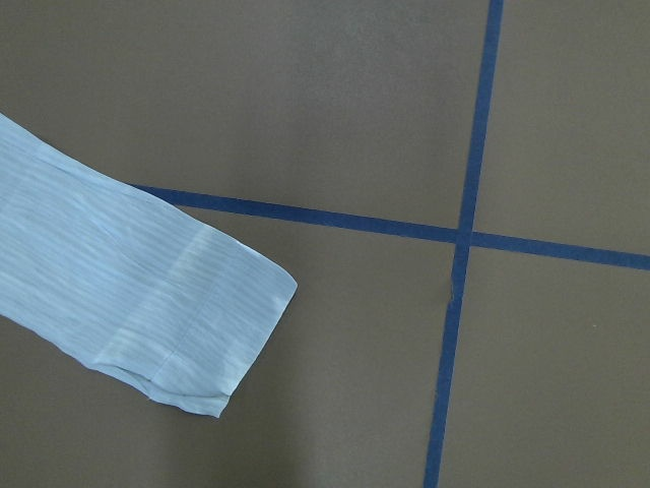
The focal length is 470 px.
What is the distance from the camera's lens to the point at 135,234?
0.324 meters

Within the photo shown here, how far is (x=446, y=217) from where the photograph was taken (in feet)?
1.071

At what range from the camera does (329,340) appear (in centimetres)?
32.6

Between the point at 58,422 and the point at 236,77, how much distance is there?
0.268 meters

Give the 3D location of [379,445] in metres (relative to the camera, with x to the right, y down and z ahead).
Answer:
(0.037, 0.140, 0.324)

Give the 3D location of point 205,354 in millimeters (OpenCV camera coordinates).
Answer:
(-82, 76, 321)

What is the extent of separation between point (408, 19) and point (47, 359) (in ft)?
1.130

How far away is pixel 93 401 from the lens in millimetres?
325

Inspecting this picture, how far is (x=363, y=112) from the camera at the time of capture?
327mm

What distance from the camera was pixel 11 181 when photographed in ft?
1.059

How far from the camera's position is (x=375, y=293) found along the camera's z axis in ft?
1.069

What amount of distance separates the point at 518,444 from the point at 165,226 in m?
0.288

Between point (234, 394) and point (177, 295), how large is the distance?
0.261ft

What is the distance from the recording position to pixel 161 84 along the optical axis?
326 millimetres

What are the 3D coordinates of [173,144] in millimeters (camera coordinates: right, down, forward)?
(-106, -68, 326)

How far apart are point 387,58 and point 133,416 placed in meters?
0.305

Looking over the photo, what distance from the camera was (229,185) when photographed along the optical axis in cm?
32.6

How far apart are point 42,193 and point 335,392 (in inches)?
9.64
